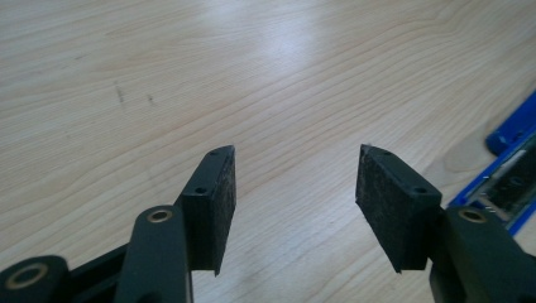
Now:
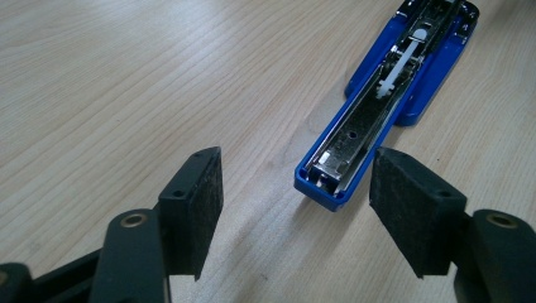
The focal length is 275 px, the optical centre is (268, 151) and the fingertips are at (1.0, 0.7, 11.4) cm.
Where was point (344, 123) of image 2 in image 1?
[506, 169]
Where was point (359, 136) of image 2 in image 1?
[525, 184]
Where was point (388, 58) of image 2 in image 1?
out of view
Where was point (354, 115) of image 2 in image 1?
[518, 164]
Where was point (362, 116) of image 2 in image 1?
[526, 166]
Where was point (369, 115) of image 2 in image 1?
[534, 167]
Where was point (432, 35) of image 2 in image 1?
out of view
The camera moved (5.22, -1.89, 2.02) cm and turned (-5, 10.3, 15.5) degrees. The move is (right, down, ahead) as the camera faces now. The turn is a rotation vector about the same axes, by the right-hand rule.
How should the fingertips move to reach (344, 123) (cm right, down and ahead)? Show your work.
In image 1: (506, 169)
Lens distortion: small
Corrected for the turn = (506, 169) rotated by (5, -10.3, -15.5) degrees = (426, 94)
Parallax in x = 426 − 344 = 82 px
Pixels from centre = 426 − 268 = 158 px
Depth = (focal length × move right − pixels from centre × move ahead) ÷ parallax = (275 × 5.22 − 158 × 2.02) ÷ 82 = (1435.5 − 319.16) ÷ 82 = 1116.34 ÷ 82 = 13.6 cm
Right of the camera = (x − centre x) × depth ÷ focal length = (344 − 268) × 13.6 ÷ 275 = 3.8 cm
Down from the camera = (y − centre y) × depth ÷ focal length = (123 − 151) × 13.6 ÷ 275 = -1.4 cm
From the fingertips = (right, down, depth) − fingertips = (3.8, -1.4, 13.6) − (1.0, 0.7, 11.4) = (2.8, -2.1, 2.2) cm
Between the fingers? no
